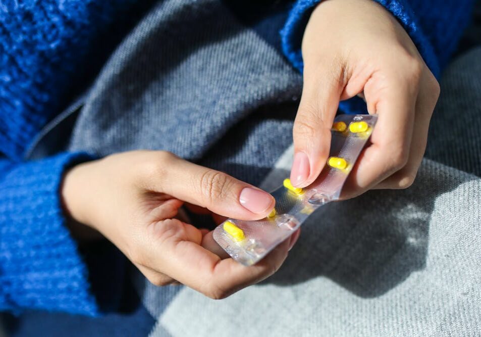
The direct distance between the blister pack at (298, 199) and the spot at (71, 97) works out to 8.0 inches.
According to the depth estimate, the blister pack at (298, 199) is 10.9 inches from the camera.
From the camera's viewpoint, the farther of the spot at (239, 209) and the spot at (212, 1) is the spot at (212, 1).
